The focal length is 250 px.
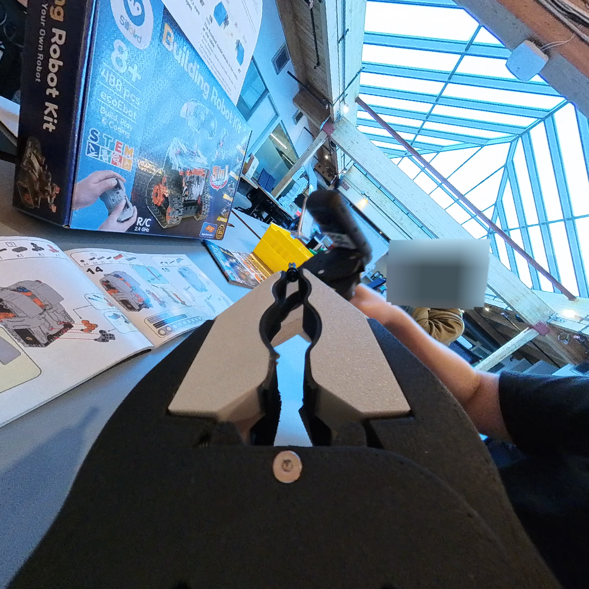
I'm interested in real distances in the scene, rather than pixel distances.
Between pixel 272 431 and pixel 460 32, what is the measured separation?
19.665ft

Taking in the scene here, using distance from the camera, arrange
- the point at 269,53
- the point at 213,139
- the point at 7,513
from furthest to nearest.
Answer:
the point at 269,53, the point at 213,139, the point at 7,513

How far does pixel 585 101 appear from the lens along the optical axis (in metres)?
1.844

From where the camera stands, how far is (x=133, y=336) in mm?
201

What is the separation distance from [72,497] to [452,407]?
88 millimetres

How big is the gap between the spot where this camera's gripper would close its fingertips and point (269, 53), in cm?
643.3

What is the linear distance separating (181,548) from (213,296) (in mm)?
345

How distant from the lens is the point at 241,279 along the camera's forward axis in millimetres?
494

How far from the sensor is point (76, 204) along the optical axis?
8.82 inches

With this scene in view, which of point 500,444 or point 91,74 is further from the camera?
point 500,444

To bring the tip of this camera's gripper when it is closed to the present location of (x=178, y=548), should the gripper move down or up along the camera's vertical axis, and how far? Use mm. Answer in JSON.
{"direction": "down", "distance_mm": 56}

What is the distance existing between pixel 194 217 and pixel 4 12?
150.0cm

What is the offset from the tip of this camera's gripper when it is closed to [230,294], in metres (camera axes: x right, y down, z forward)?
(-0.108, 0.015, 0.265)

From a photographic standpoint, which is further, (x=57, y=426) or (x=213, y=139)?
(x=213, y=139)

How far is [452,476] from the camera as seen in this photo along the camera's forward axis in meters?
0.052

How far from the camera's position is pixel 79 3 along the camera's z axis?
0.182 m

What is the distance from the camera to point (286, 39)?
4707 mm

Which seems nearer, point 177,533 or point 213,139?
point 177,533

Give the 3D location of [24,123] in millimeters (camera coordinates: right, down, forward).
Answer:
(-227, -143, 207)

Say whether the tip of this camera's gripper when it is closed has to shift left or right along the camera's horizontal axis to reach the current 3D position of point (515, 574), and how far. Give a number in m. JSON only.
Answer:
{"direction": "right", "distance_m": 0.035}

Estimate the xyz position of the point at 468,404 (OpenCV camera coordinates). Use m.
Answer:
(0.276, 0.174, 0.392)

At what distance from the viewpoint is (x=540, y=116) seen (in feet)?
14.776

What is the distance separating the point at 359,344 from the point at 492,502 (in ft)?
0.151

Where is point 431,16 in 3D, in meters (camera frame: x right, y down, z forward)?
(2.062, -4.173, 3.713)

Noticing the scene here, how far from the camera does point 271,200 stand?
481.7 cm

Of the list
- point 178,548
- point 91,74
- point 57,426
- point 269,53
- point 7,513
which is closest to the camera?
point 178,548

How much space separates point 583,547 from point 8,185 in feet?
2.086
